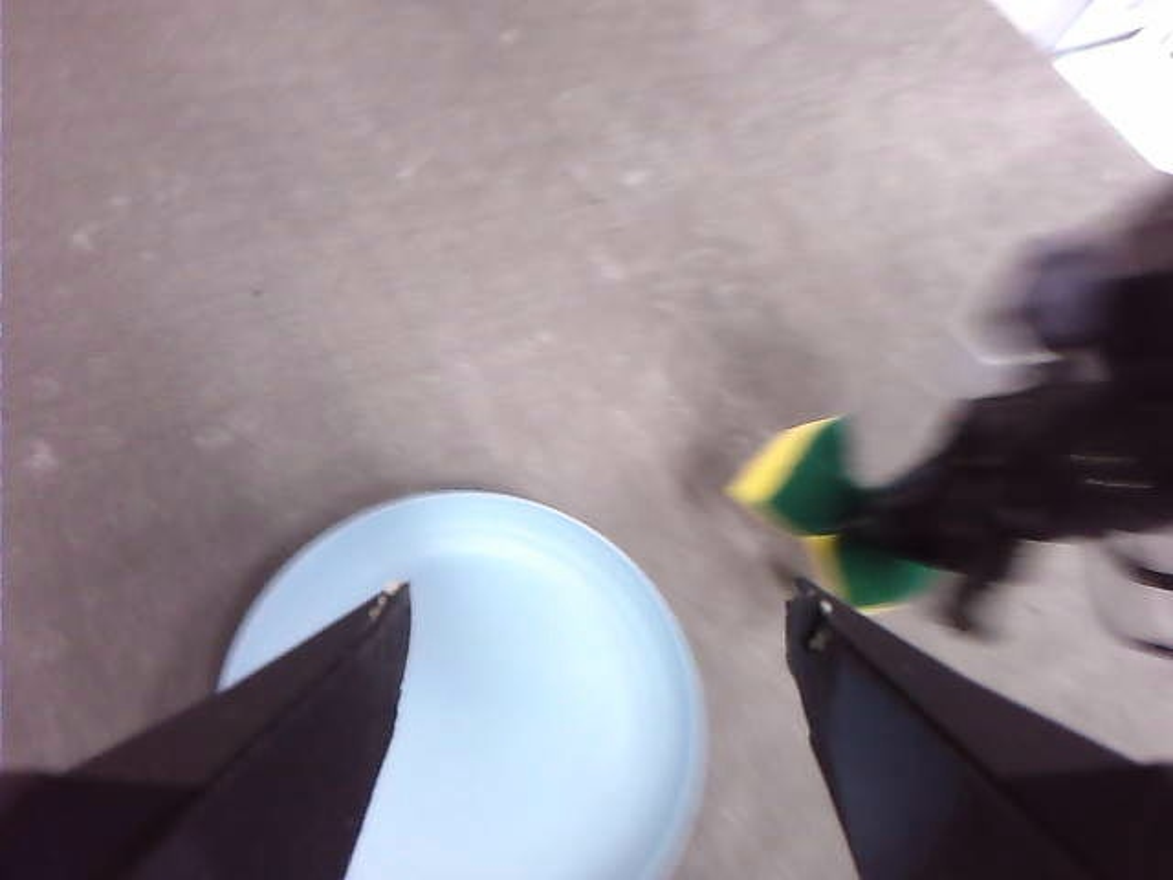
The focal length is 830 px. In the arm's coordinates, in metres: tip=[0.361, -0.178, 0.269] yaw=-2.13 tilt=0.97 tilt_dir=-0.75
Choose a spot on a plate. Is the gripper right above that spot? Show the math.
Plate: at (514, 697)
Going straight down, the gripper lands at: (439, 849)
Error right in the picture ~ 0.026 m
Error up in the picture ~ 0.061 m
Picture right, in the arm's axes = (cos(yaw), sin(yaw)) = (cos(-2.13), sin(-2.13)) = (-0.531, -0.848)
Picture up, in the arm's axes = (-sin(yaw), cos(yaw)) = (0.848, -0.531)
Move = error right * picture right + error up * picture up = 0.026 * (-0.531, -0.848) + 0.061 * (0.848, -0.531) = (0.038, -0.054) m
Goal = tip + move = (0.361, -0.178) + (0.038, -0.054) = (0.399, -0.232) m
Length of the move = sqrt(0.038**2 + (-0.054)**2) = 0.066 m
Lined up (within 0.02 m)? 0.066 >= 0.02, so no
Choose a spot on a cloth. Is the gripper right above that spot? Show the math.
Cloth: at (822, 516)
Going straight down, the gripper lands at: (439, 849)
Error right in the picture ~ 0.175 m
Error up in the picture ~ 0.154 m
Picture right, in the arm's axes = (cos(yaw), sin(yaw)) = (cos(-2.13), sin(-2.13)) = (-0.531, -0.848)
Picture up, in the arm's axes = (-sin(yaw), cos(yaw)) = (0.848, -0.531)
Move = error right * picture right + error up * picture up = 0.175 * (-0.531, -0.848) + 0.154 * (0.848, -0.531) = (0.038, -0.230) m
Goal = tip + move = (0.361, -0.178) + (0.038, -0.230) = (0.399, -0.408) m
Length of the move = sqrt(0.038**2 + (-0.230)**2) = 0.233 m
Lined up (within 0.02 m)? 0.233 >= 0.02, so no
